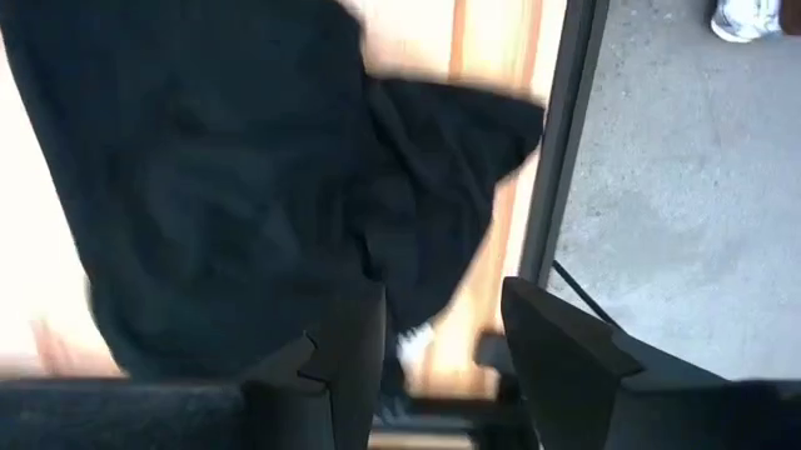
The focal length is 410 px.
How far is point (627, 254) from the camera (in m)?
1.036
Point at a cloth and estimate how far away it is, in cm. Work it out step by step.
Pixel: (225, 188)
Edges: (56, 189), (493, 189)
Span in pixels = 493 - 56 = 437 px
True span: about 24.1 cm
Depth = focal length * true span / span in pixels = 410 * 24.1 / 437 = 22.6 cm
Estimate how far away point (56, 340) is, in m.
0.269
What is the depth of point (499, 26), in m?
0.199
